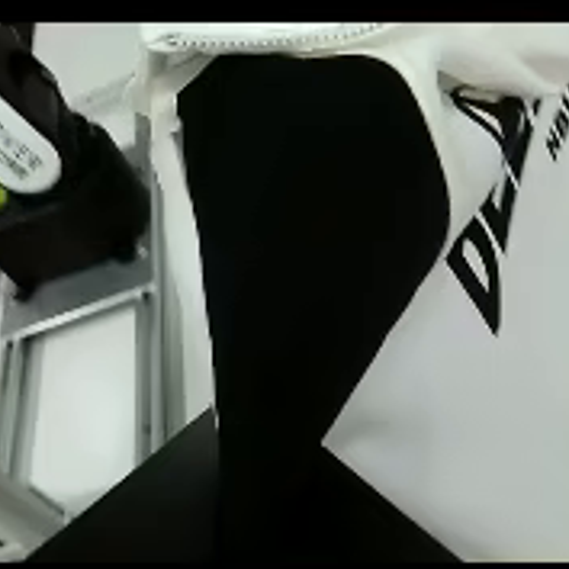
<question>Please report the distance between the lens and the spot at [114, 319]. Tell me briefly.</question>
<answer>0.633 m from the camera.</answer>
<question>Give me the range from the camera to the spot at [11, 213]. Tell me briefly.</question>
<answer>It's roughly 0.616 m from the lens.</answer>
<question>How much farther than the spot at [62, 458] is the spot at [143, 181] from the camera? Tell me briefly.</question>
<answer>Just about 0.155 m.</answer>
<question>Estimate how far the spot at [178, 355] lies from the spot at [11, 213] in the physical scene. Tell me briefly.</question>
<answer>~0.191 m</answer>
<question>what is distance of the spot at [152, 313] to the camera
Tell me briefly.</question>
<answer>Roughly 0.614 m.</answer>
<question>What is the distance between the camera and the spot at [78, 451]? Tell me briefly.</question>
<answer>Estimated at 0.557 m.</answer>
